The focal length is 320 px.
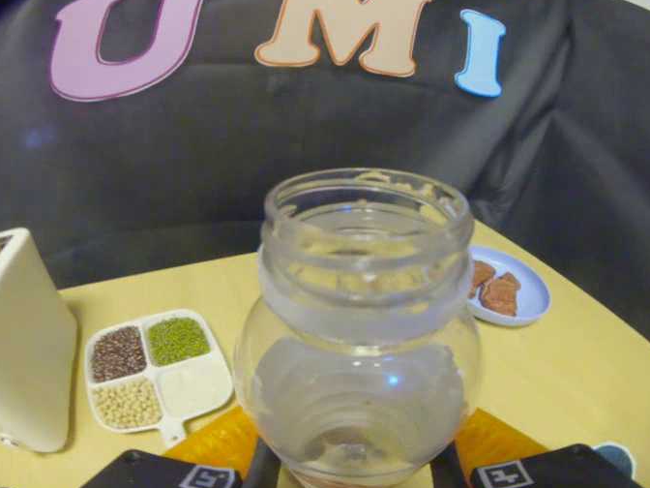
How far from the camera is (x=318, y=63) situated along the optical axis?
0.48m

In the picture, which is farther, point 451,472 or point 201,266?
point 201,266

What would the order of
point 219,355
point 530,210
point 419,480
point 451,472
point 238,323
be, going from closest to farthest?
point 451,472 < point 419,480 < point 219,355 < point 238,323 < point 530,210

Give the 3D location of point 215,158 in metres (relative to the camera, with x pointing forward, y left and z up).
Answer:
(0.507, 0.190, 0.170)

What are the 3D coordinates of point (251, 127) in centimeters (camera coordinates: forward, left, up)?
(50.2, 13.0, 23.0)

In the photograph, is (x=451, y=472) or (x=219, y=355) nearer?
(x=451, y=472)

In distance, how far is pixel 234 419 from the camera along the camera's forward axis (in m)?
0.10

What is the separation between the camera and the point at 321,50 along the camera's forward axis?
46.5cm

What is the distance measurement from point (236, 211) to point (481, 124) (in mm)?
639

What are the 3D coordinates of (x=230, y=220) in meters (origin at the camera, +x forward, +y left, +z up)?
(0.578, 0.178, 0.053)

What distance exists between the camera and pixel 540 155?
84.2cm

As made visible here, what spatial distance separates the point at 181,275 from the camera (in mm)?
413

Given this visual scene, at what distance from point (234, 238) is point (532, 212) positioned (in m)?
0.93

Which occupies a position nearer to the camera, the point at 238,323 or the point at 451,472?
the point at 451,472

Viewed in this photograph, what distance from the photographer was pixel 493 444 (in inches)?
2.91

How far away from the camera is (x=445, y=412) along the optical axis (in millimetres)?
71

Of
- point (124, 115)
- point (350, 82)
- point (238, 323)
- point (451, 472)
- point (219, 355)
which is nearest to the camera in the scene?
point (451, 472)

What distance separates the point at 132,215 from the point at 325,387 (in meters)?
0.55

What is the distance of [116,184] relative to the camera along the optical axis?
1.479 ft

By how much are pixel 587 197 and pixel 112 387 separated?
3.932ft

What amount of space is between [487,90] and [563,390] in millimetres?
777

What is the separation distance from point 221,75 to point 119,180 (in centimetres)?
25.8

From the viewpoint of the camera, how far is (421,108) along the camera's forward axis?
0.61 m
